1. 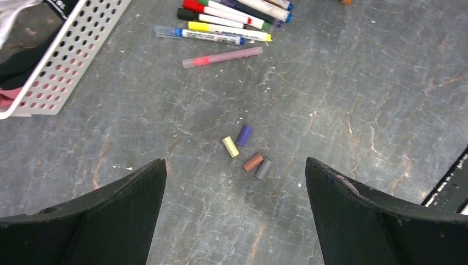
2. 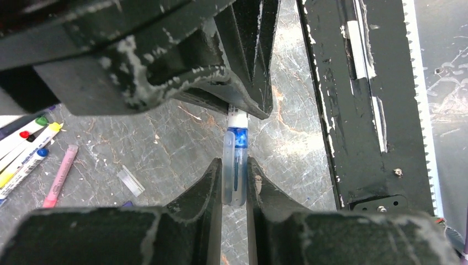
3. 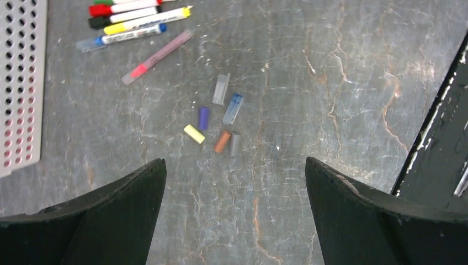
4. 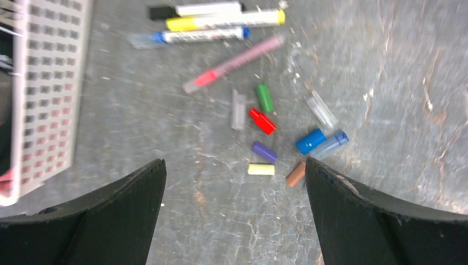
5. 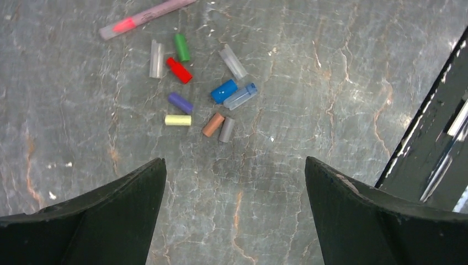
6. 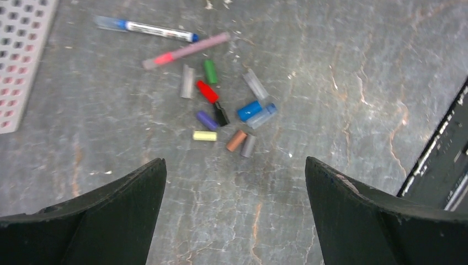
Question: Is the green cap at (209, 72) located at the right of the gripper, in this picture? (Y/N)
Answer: N

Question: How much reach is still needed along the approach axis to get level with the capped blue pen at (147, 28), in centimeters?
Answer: 22.0 centimetres

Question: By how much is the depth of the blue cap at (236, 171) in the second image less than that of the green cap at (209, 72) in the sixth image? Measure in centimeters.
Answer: 18.4 centimetres

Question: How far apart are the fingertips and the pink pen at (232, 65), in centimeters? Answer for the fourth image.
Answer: 13.9 centimetres

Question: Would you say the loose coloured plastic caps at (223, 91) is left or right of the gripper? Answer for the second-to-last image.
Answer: left

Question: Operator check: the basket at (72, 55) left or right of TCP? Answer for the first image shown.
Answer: left

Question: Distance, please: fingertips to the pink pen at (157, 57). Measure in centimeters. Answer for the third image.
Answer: 23.5 centimetres

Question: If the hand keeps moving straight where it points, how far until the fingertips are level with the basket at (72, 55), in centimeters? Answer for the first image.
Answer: 20.0 centimetres

